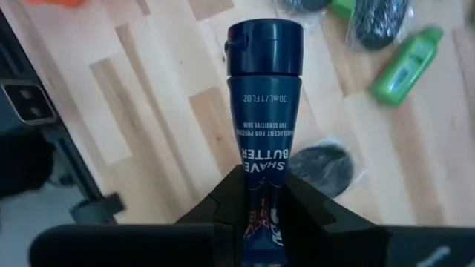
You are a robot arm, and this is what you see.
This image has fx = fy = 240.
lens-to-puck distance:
305 mm.
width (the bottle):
37 mm.
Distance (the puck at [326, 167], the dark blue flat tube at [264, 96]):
255 mm.
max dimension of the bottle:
109 mm.
